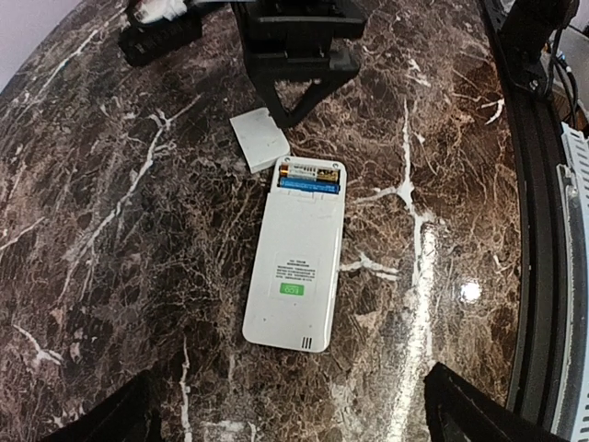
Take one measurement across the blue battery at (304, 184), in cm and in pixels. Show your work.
Real size ~ 4.3 cm
Edge pixels: (279, 181), (339, 190)
Size in the image = sqrt((339 - 279)**2 + (190 - 181)**2) = 61 px
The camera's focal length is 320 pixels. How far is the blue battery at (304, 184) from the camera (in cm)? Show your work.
Depth = focal length * real size / size in the image = 320 * 4.3 / 61 = 22.6 cm
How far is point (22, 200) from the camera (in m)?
0.250
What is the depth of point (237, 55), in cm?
30.2
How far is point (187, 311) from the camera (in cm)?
20.8
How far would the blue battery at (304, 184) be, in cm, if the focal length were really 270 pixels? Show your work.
Depth = focal length * real size / size in the image = 270 * 4.3 / 61 = 19.0 cm
